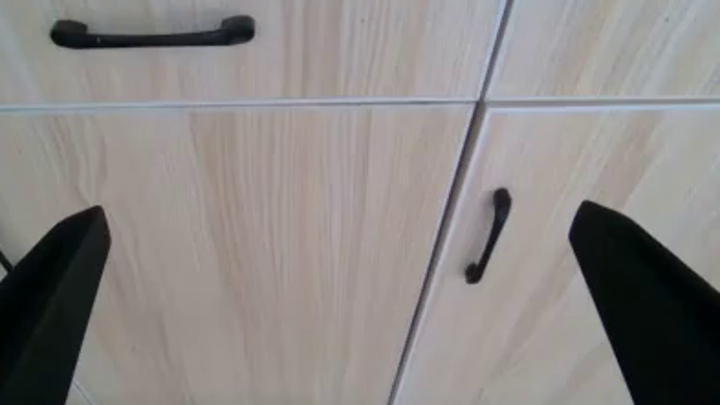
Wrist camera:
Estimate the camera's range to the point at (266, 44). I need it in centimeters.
40.8 cm
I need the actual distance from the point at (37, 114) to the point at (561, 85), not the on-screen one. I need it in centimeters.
39.1 cm
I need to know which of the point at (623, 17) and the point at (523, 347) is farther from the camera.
The point at (523, 347)
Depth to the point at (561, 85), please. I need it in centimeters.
46.7 cm
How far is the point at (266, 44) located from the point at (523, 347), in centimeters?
60.5 cm
